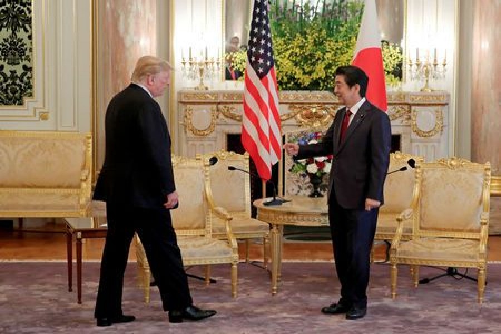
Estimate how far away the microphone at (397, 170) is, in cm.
1085.7
